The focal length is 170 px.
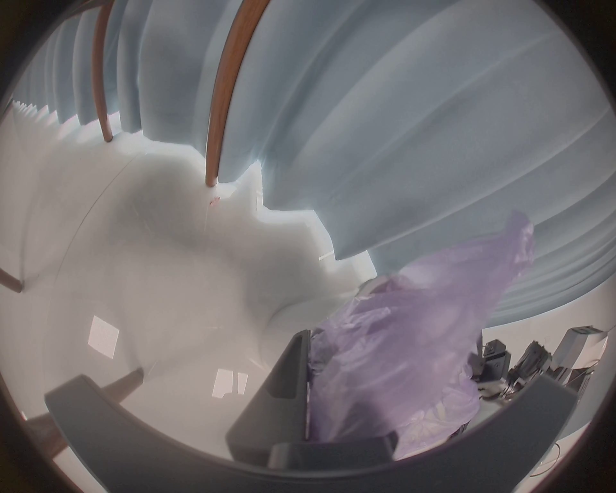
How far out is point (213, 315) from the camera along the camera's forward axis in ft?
0.877

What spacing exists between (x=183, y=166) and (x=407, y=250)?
59.1 cm

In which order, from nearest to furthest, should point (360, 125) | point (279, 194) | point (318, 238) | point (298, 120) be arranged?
1. point (360, 125)
2. point (298, 120)
3. point (279, 194)
4. point (318, 238)

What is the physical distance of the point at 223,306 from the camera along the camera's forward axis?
283 millimetres

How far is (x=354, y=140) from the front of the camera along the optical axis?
227 millimetres

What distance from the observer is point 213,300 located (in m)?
0.277

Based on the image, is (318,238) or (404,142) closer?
(404,142)

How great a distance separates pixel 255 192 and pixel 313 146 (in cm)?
23.1

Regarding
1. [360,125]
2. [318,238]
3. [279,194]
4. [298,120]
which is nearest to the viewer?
[360,125]

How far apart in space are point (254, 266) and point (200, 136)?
0.319 metres

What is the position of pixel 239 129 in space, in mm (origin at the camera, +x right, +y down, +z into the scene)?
(-113, -195, 228)

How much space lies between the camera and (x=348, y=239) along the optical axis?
1.275 ft

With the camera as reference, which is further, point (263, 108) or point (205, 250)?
point (205, 250)

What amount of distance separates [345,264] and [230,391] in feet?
1.376

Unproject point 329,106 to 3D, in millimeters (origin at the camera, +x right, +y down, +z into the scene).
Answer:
(30, -188, 180)

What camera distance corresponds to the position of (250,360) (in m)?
0.270

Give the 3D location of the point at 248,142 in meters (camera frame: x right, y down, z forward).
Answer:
(-0.113, -0.200, 0.276)

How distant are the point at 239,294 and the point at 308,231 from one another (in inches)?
9.59

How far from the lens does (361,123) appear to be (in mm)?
191

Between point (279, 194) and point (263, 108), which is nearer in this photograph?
point (263, 108)

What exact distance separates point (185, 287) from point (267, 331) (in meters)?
0.178

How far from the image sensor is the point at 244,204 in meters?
0.377

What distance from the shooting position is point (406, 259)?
1.304 ft
